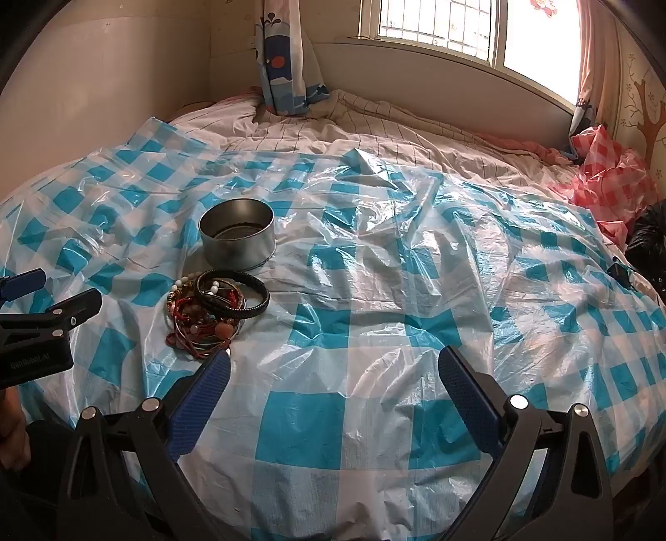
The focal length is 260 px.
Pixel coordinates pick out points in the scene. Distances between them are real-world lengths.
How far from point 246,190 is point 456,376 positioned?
0.478 metres

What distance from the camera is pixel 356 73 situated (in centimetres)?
85.1

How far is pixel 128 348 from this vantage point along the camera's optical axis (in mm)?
183

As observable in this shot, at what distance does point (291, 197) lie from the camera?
43.3 cm

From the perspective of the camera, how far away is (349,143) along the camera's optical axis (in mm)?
657

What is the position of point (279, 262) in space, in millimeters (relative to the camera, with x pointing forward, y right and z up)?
(311, -68, 21)

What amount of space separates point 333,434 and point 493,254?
12.54 inches

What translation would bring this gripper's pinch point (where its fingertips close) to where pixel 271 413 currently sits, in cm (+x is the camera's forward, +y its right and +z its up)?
(2.8, -4.5, -5.6)

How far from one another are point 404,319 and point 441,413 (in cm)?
11.0

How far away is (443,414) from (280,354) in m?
0.143

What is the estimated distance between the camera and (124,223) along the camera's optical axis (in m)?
0.328

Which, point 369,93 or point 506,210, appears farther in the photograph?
point 369,93

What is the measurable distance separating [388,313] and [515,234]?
0.310 m

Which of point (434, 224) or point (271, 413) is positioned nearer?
point (271, 413)

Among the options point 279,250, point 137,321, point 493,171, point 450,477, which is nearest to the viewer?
point 450,477

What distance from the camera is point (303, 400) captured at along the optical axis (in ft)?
0.545

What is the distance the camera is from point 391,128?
0.812 metres

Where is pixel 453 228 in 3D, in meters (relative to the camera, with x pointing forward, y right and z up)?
(0.350, 0.179, 0.077)

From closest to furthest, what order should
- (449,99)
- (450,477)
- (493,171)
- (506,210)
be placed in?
(450,477) < (506,210) < (493,171) < (449,99)

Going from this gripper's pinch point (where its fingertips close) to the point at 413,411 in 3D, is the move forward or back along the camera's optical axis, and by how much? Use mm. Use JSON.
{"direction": "forward", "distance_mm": 35}

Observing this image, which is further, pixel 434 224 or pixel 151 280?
pixel 434 224

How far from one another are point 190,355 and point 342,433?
0.146m

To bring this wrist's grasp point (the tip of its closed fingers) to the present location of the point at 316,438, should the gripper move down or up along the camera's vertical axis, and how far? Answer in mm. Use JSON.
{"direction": "down", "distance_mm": 67}

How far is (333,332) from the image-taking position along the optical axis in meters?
0.245

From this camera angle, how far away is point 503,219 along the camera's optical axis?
0.393 meters

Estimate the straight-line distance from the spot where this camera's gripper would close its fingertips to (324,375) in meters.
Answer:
0.070

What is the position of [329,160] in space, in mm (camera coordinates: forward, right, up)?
(594, -12, 297)
